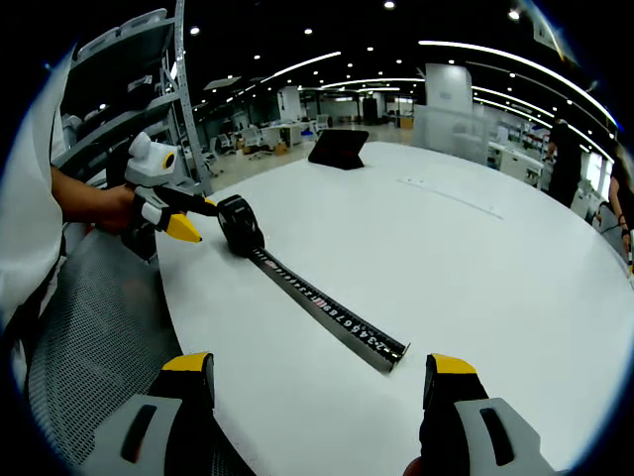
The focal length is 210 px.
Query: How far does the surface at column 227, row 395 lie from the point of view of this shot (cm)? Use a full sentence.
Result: The distance from the camera to the surface at column 227, row 395 is 14.5 centimeters.
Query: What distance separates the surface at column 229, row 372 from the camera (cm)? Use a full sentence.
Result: The range from the camera to the surface at column 229, row 372 is 16.5 centimeters.
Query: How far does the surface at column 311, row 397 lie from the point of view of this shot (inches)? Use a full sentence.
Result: The surface at column 311, row 397 is at a depth of 5.7 inches.
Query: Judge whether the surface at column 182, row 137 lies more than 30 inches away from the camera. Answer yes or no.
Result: yes
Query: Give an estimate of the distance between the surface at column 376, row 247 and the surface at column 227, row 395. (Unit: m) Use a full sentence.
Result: Taking depth into account, the surface at column 376, row 247 and the surface at column 227, row 395 are 0.257 meters apart.
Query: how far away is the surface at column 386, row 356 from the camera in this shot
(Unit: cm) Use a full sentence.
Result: The surface at column 386, row 356 sits 15.7 centimeters from the camera.
